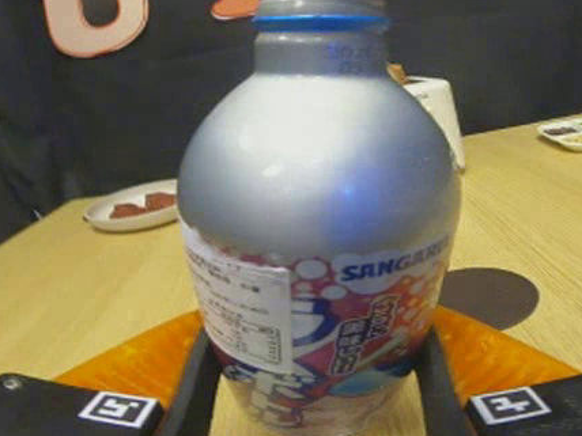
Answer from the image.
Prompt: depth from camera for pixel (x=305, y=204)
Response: 7.6 cm

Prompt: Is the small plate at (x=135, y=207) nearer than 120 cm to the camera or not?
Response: yes

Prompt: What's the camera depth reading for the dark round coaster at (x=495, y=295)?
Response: 25.2 cm

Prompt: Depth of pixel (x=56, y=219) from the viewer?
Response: 73.5 cm

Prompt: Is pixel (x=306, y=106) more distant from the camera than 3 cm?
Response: yes

